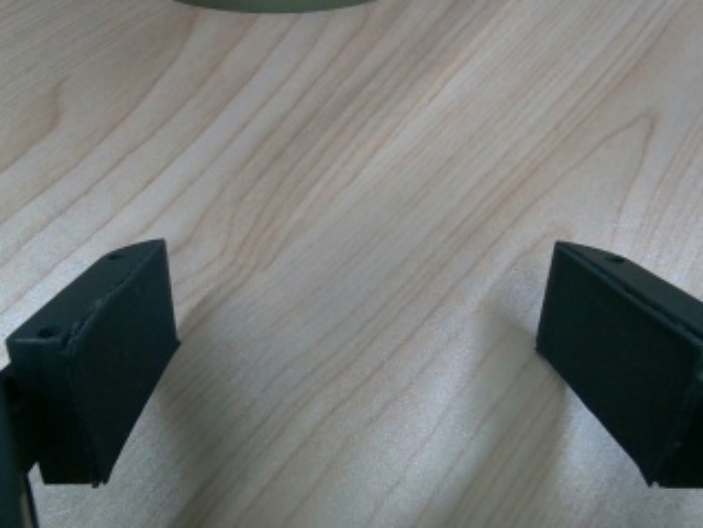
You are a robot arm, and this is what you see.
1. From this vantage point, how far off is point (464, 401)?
~99 millimetres
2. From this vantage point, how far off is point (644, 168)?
~127 millimetres
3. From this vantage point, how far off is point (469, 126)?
~130 millimetres
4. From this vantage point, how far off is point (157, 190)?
~115 millimetres
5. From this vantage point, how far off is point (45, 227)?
~109 millimetres
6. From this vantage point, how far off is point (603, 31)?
~150 millimetres
